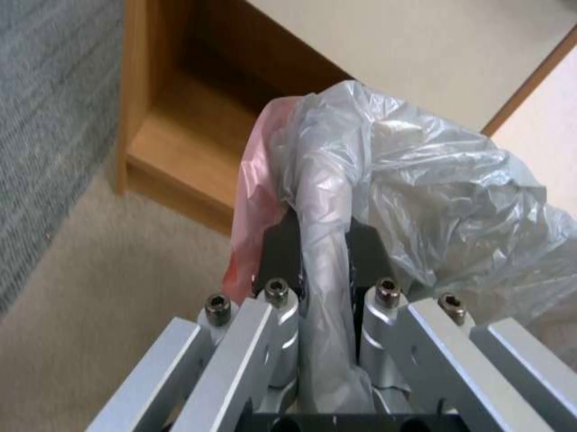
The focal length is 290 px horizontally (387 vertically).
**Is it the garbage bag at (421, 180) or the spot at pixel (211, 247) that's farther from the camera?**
The spot at pixel (211, 247)

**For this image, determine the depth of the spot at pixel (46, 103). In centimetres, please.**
About 44 centimetres

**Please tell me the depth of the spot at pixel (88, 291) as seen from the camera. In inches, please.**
About 14 inches

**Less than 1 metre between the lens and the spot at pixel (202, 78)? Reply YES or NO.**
YES

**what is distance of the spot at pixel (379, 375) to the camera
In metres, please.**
About 0.09 metres

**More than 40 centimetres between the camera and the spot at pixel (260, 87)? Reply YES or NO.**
YES

